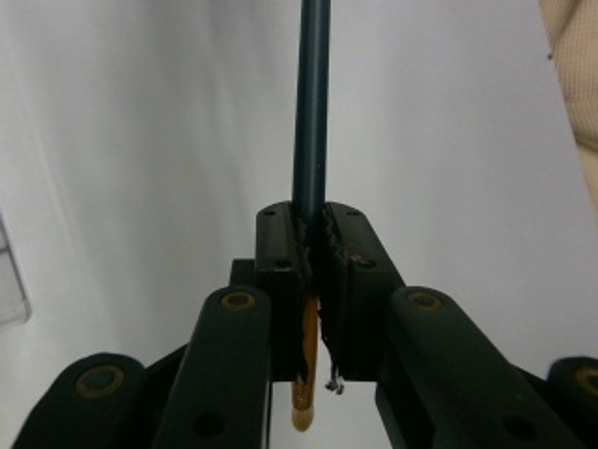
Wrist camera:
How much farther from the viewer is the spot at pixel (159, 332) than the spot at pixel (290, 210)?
13.0 cm
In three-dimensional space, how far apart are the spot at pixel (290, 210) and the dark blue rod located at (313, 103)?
2.4 cm
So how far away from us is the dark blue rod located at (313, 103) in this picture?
8.9 cm
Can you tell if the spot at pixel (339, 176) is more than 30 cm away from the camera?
No
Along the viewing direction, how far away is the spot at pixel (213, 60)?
21.3 cm
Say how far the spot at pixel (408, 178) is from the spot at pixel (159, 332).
15.9 cm
